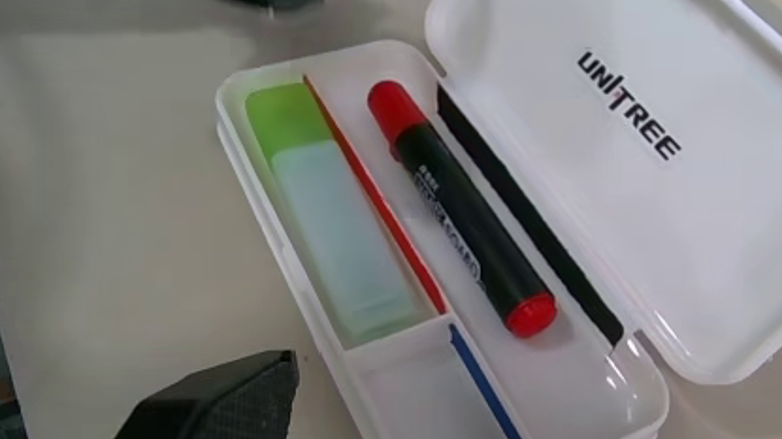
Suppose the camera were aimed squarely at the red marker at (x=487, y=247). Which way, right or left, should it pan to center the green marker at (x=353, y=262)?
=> Left
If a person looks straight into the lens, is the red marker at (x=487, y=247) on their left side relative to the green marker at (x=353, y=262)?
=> Yes
